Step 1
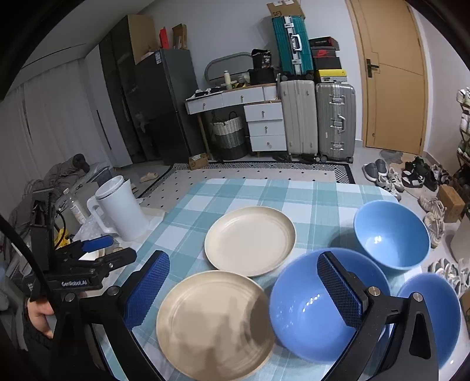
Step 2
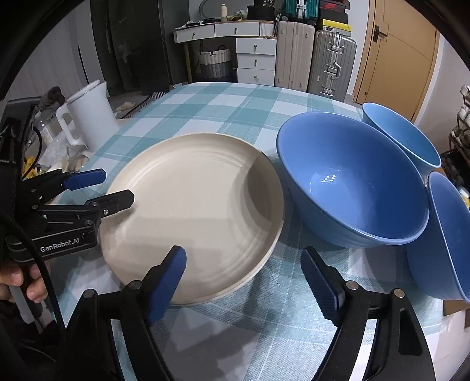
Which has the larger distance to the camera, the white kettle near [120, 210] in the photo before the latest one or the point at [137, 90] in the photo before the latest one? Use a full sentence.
Comparing the point at [137, 90] in the photo before the latest one and the white kettle near [120, 210] in the photo before the latest one, the more distant object is the point at [137, 90] in the photo before the latest one.
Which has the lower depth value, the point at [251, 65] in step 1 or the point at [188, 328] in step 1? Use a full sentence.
Of the point at [251, 65] in step 1 and the point at [188, 328] in step 1, the camera is closer to the point at [188, 328] in step 1.
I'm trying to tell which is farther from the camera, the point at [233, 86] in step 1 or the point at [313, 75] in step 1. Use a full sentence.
Of the pair the point at [233, 86] in step 1 and the point at [313, 75] in step 1, the one farther out is the point at [233, 86] in step 1.
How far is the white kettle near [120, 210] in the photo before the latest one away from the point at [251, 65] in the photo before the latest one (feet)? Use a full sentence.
The real-world distance between the white kettle near [120, 210] in the photo before the latest one and the point at [251, 65] in the photo before the latest one is approximately 7ft.
